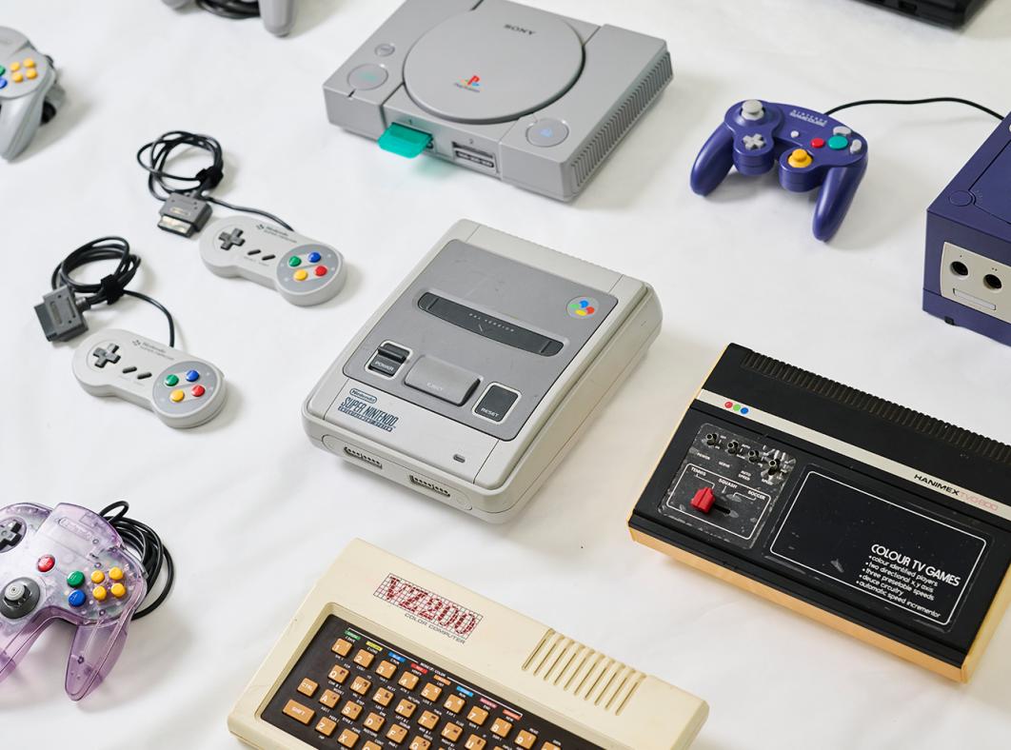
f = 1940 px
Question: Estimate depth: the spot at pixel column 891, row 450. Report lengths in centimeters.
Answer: 152.0 centimeters.

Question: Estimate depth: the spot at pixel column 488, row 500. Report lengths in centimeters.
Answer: 154.5 centimeters.

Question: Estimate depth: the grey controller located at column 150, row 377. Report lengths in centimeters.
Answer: 169.4 centimeters.

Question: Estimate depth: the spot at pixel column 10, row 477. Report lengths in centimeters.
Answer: 166.8 centimeters.

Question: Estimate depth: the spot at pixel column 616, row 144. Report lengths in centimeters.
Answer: 183.0 centimeters.

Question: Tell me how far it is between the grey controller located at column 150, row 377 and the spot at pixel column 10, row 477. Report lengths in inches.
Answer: 5.8 inches.

